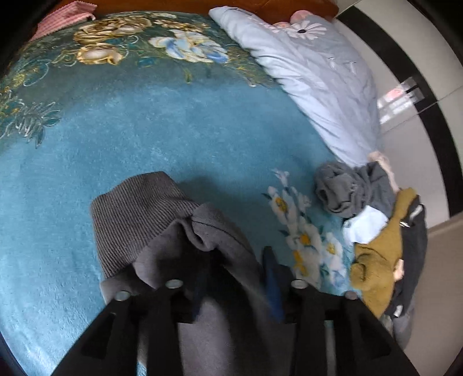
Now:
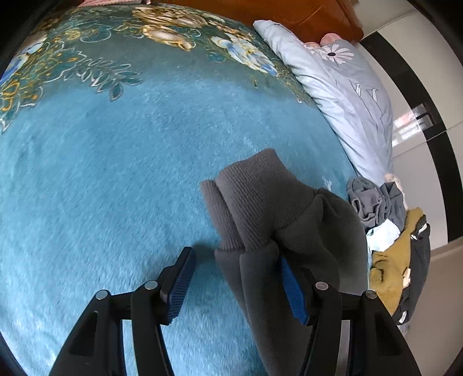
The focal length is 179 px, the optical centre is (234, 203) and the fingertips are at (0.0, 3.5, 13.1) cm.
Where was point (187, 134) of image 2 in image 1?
[89, 164]
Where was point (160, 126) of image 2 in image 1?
[68, 163]
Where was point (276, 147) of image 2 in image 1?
[198, 147]
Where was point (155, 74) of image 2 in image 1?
[72, 106]
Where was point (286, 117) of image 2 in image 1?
[225, 108]
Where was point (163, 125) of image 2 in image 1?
[70, 161]
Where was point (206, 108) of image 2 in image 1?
[114, 126]
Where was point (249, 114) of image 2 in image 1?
[167, 117]
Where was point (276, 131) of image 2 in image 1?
[203, 128]
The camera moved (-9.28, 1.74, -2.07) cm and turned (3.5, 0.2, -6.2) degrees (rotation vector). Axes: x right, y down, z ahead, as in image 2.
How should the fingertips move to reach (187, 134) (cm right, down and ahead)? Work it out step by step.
Match in image 1: (89, 164)
Lens distortion: too large to triangulate
Depth ≈ 15.1 cm
Right of the camera ≈ -4.3 cm
Down from the camera ≈ -6.3 cm
From the fingertips = (right, down, depth) − fingertips = (-4.3, -6.3, 15.1) − (0.0, 3.5, 13.1) = (-4.3, -9.8, 2.0) cm
Would the fingertips close on that exact spot? no
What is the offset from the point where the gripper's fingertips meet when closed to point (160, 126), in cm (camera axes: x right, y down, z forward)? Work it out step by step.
Match in image 1: (68, 163)
Lens distortion: too large to triangulate
Depth ≈ 13.7 cm
Right of the camera ≈ -6.5 cm
Down from the camera ≈ -6.8 cm
From the fingertips = (right, down, depth) − fingertips = (-6.5, -6.8, 13.7) − (0.0, 3.5, 13.1) = (-6.5, -10.3, 0.6) cm
Would the fingertips close on that exact spot? no
